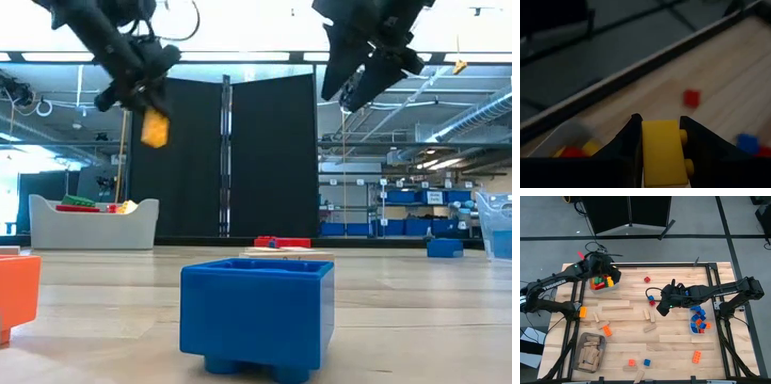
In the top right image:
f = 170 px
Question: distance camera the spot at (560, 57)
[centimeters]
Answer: 143.0

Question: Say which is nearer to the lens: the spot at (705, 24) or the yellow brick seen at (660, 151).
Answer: yellow brick seen at (660, 151)

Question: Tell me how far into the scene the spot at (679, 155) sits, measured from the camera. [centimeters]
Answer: 8.1

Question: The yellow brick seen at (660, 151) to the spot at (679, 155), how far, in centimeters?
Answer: 0.9

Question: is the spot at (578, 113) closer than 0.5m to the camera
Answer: Yes

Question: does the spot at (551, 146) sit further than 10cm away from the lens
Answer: Yes

